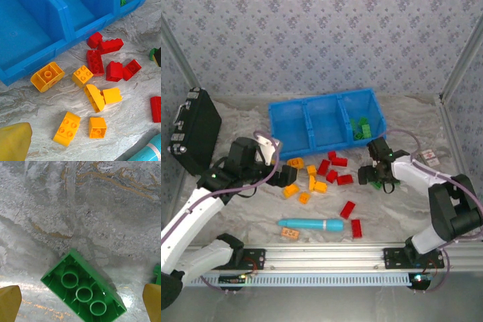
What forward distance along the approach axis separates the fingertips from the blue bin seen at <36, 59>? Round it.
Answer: About 17 cm, forward only.
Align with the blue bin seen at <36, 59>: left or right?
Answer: Should be left.
